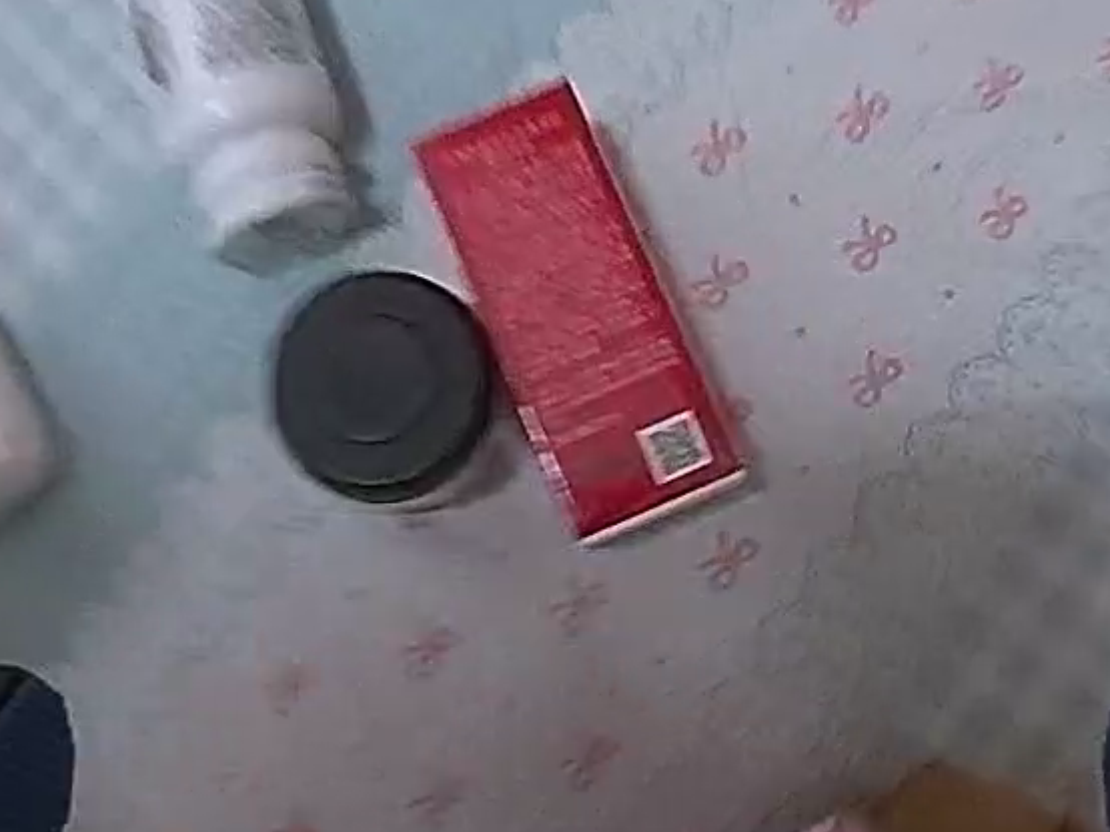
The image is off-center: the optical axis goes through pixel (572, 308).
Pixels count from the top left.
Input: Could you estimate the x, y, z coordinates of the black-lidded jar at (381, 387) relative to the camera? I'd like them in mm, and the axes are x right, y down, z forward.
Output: (-44, 13, 267)
